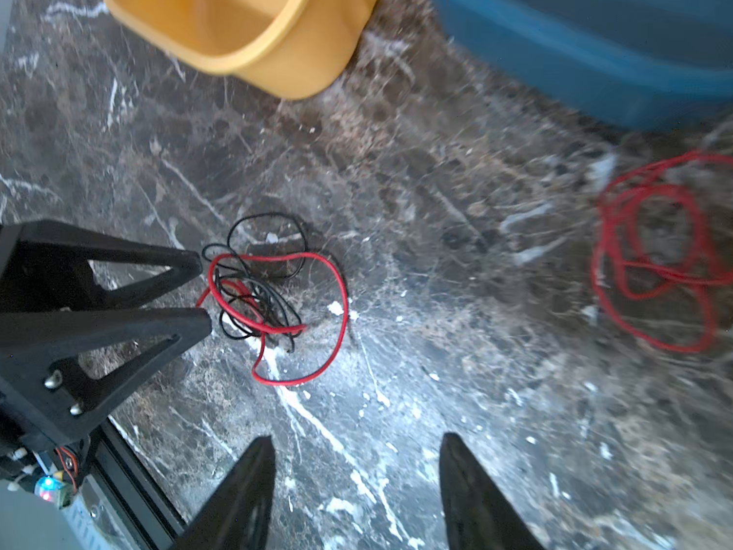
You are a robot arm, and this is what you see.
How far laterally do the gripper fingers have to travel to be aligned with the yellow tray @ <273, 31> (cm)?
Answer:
3.2 cm to the left
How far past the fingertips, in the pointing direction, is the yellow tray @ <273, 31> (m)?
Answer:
0.099 m
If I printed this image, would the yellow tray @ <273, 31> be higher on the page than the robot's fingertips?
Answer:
yes
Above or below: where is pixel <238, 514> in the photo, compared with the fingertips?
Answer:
below
